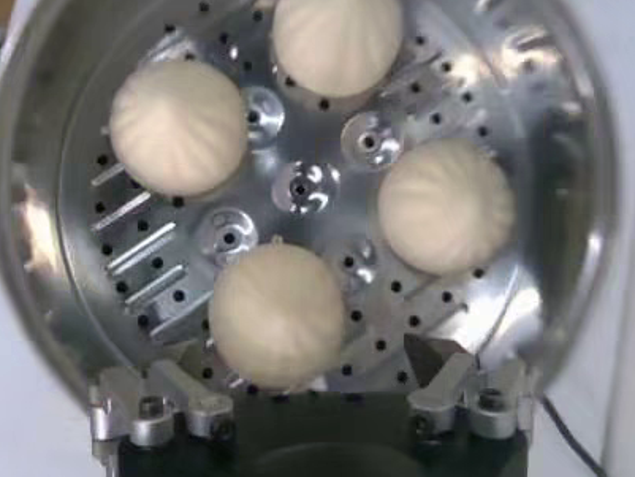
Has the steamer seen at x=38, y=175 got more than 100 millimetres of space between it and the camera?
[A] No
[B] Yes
B
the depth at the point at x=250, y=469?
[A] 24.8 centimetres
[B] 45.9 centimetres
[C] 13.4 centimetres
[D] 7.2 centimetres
C
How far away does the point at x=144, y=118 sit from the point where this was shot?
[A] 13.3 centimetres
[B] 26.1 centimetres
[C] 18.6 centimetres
B
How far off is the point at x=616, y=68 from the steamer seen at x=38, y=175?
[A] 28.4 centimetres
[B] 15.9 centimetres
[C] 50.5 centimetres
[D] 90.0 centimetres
C
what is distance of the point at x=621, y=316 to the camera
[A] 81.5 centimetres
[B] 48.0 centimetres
B
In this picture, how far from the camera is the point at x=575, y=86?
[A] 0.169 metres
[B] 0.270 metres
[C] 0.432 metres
B
